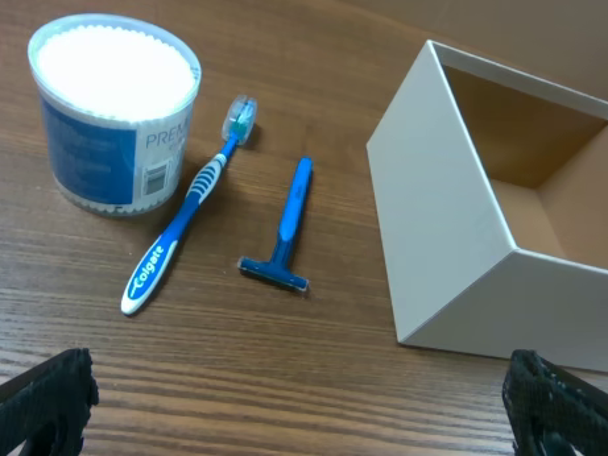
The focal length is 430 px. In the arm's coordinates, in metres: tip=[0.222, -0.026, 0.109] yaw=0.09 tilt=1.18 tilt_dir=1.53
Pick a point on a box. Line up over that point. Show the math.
Box: pixel (551, 232)
Where the gripper would land: below the picture
Offset right in the picture ≈ 0.277 m
Offset up in the picture ≈ 0.205 m
Picture right, in the arm's axes = (cos(yaw), sin(yaw)) = (cos(0.09), sin(0.09)) = (0.996, 0.090)
Picture up, in the arm's axes = (-sin(yaw), cos(yaw)) = (-0.090, 0.996)
Move = offset right * picture right + offset up * picture up = 0.277 * (0.996, 0.090) + 0.205 * (-0.090, 0.996) = (0.257, 0.229) m
Target = tip + move = (0.222, -0.026) + (0.257, 0.229) = (0.479, 0.203) m
Length of the move = sqrt(0.257^2 + 0.229^2) = 0.344 m
Lined up before moving (within 0.02 m)? 0.344 >= 0.02, so no
